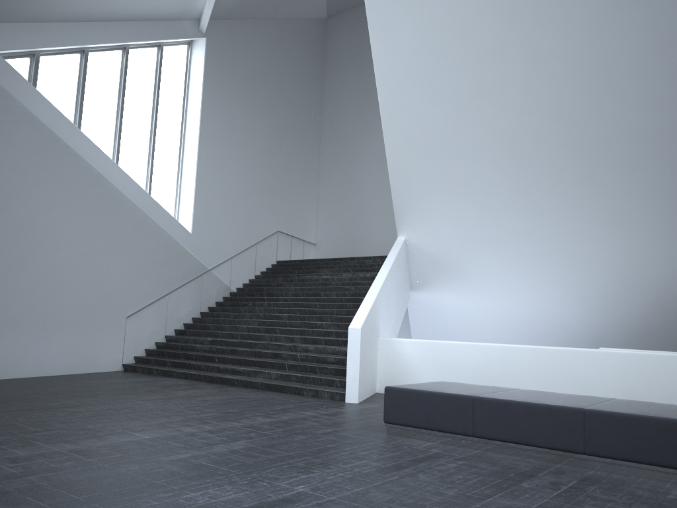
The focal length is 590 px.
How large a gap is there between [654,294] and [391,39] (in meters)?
7.41

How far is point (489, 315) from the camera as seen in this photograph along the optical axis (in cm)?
1599

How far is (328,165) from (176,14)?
33.5 ft

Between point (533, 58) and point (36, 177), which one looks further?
point (36, 177)

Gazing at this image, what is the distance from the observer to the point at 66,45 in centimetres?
1253

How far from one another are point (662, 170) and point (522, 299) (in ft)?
17.7

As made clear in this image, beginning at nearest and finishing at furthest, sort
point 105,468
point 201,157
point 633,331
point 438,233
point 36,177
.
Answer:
point 105,468 → point 36,177 → point 633,331 → point 438,233 → point 201,157

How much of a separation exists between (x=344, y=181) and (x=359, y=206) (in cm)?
140

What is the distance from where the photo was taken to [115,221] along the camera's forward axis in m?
13.8

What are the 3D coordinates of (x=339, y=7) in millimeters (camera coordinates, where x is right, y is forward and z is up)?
(42, 24547, 10311)

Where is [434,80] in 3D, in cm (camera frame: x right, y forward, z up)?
(188, 1143, 338)

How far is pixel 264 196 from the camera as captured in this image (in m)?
20.6

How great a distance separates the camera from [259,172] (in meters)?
20.2

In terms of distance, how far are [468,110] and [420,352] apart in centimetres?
478

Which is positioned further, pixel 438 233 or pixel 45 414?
pixel 438 233

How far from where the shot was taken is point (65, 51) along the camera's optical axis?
1312cm

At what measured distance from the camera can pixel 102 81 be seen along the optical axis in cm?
1431

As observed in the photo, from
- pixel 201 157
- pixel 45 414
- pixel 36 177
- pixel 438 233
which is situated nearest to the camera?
pixel 45 414

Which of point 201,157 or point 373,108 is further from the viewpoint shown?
point 373,108

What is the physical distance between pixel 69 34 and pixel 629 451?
12.9 m

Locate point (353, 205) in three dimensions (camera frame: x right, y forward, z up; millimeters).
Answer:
(600, 23630, 1959)

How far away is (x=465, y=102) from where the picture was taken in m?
11.4

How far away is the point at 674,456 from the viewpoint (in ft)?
17.1
